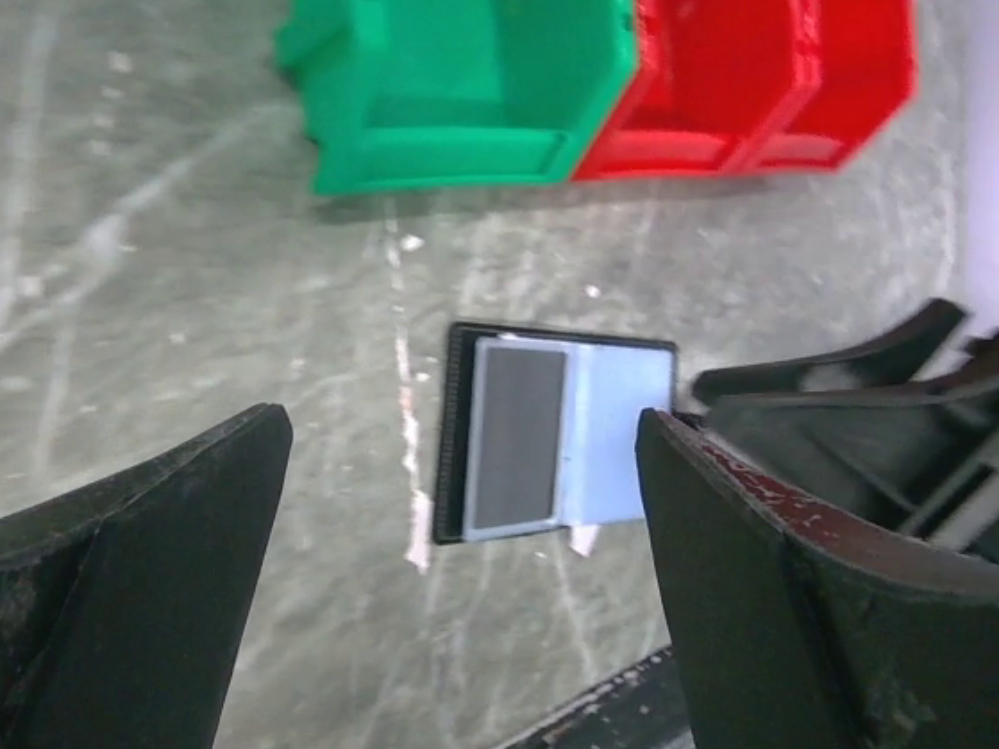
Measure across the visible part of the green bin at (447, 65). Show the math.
Physical span ≈ 13.7 cm
Edges: (277, 49), (637, 49)
Span in the image = 637 − 277 = 360 px
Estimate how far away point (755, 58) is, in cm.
35.7
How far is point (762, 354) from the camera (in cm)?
47.0
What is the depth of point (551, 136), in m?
0.295
